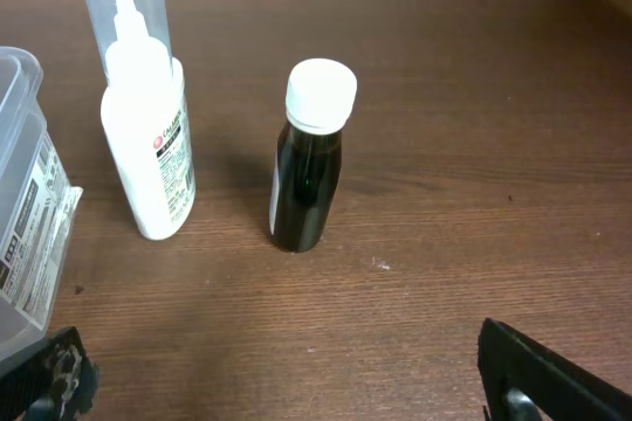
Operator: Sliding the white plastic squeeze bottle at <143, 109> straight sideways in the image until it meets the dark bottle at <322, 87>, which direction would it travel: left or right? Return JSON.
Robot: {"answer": "right"}
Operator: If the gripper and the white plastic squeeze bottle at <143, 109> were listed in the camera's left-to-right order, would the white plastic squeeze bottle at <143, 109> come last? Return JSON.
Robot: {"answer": "no"}
